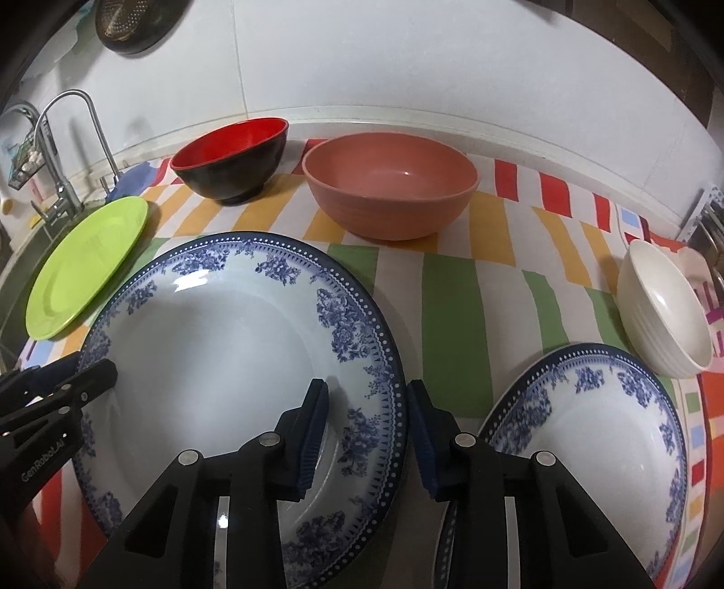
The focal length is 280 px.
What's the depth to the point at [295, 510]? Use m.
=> 0.090
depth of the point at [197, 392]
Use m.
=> 0.125
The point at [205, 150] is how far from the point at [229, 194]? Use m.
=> 0.080
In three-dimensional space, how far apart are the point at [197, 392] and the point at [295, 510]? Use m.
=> 0.080
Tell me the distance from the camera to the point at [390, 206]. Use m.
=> 0.140
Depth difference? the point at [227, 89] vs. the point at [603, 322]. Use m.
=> 0.082
